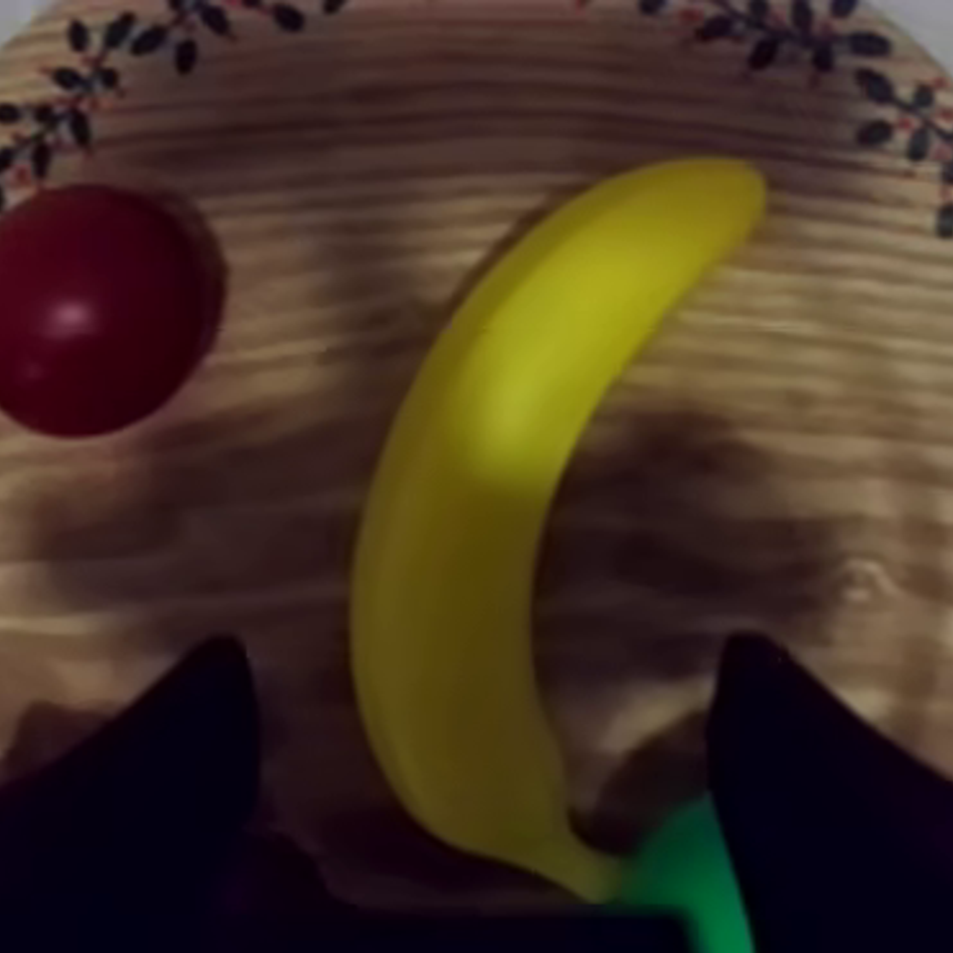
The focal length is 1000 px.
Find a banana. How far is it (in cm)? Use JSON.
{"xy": [479, 515], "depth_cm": 16.2}
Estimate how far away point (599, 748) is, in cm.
20.3
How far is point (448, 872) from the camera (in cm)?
20.7
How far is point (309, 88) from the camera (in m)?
0.184
